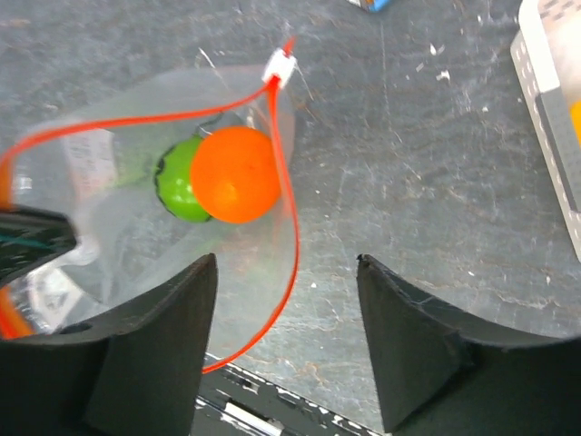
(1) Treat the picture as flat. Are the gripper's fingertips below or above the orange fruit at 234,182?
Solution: Below
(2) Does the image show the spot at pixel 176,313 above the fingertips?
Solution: No
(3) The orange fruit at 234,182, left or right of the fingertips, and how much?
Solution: 1.5 inches to the left
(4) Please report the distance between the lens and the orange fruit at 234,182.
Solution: About 10.2 inches
